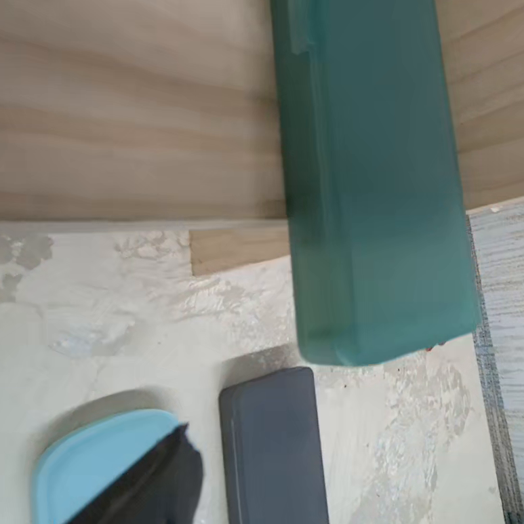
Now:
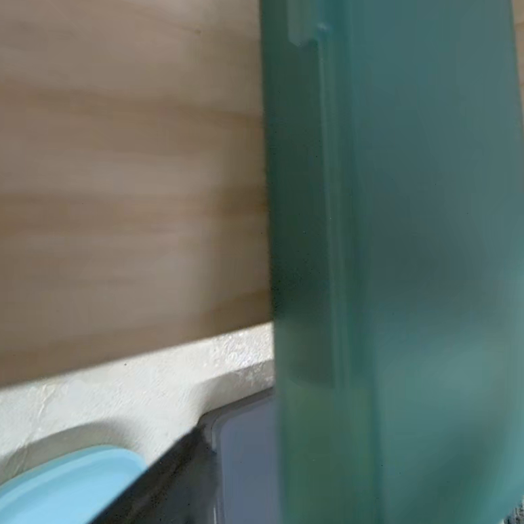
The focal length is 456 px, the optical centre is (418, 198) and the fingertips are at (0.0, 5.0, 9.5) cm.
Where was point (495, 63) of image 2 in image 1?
[427, 67]
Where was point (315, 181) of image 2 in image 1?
[307, 130]
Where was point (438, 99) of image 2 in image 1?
[385, 88]
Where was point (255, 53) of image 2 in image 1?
[270, 60]
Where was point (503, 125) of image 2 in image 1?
[432, 97]
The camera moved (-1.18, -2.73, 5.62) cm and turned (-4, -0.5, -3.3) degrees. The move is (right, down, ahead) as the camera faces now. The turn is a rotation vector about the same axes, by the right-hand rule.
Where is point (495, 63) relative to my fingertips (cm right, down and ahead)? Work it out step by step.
Match in image 1: (427, 67)
Lens distortion: small
With the camera's turn undone = (427, 67) rotated by (4, 0.5, 3.3) degrees = (440, 33)
Shift in x = 440 − 495 = -55 px
Pixels from centre = 440 − 418 = 22 px
Depth = (focal length × move right − pixels from centre × move ahead) ÷ shift = (456 × (-1.18) − 22 × 5.62) ÷ (-55) = (-538.08 − 123.64) ÷ (-55) = -661.72 ÷ (-55) = 12.0 cm
Right of the camera ≈ 2.0 cm
Down from the camera ≈ -3.3 cm
Offset = (right, down, depth) − fingertips = (2.0, -3.3, 12.0) − (0.0, 5.0, 9.5) = (2.0, -8.3, 2.5) cm
Would closing now pinch that exact spot? no
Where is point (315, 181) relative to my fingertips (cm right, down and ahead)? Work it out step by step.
Match in image 1: (307, 130)
Lens distortion: small, but non-square pixels can throw off triangulation
Estimated depth ≈ 7.7 cm
Right of the camera = (x − centre x) × depth ÷ focal length = (315 − 418) × 7.7 ÷ 456 = -1.7 cm
Down from the camera = (y − centre y) × depth ÷ focal length = (181 − 198) × 7.7 ÷ 456 = -0.3 cm
Offset = (right, down, depth) − fingertips = (-1.7, -0.3, 7.7) − (0.0, 5.0, 9.5) = (-1.7, -5.3, -1.8) cm
Would closing now pinch that exact spot? no
